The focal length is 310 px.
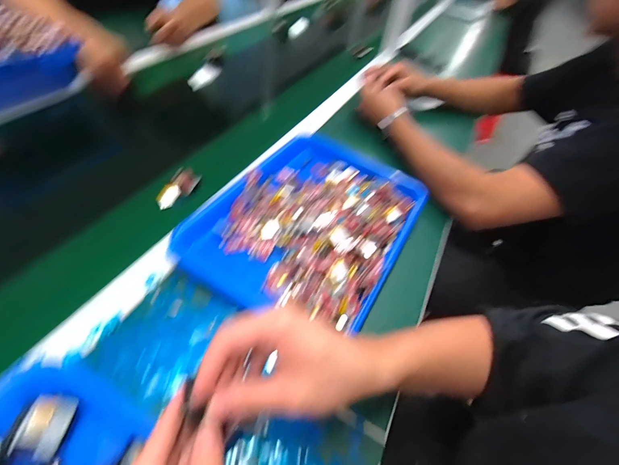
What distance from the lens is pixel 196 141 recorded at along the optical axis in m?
1.195

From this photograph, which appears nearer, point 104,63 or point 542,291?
point 104,63

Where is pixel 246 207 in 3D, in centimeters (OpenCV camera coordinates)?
(-9.0, -3.6, 44.0)

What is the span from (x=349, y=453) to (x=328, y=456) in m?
0.020

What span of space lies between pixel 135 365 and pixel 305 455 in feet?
0.605

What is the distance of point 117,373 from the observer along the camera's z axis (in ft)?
0.958

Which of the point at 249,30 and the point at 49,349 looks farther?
the point at 249,30

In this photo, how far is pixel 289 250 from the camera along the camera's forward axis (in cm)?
39.3

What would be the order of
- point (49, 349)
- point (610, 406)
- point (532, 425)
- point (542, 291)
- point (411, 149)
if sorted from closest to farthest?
1. point (610, 406)
2. point (532, 425)
3. point (49, 349)
4. point (411, 149)
5. point (542, 291)

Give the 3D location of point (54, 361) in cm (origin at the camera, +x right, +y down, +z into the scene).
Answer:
(-24.6, 12.4, 29.8)

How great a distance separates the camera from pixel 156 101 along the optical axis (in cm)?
107.8

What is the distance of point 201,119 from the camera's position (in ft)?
3.796

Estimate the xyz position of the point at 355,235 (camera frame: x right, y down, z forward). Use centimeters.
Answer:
(5.9, 0.3, 39.8)

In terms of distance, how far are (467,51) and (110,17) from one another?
1.898m

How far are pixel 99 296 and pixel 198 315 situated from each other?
4.52 inches

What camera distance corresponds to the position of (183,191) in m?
0.457

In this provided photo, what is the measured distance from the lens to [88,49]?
0.573m

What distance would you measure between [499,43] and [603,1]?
1.520 m

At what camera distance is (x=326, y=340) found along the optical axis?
23.2 centimetres

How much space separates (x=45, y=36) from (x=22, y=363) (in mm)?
514

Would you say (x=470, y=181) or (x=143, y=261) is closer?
(x=143, y=261)

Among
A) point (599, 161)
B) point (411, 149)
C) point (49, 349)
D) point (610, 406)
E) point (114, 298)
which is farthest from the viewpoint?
point (411, 149)

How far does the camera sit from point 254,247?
1.327 feet
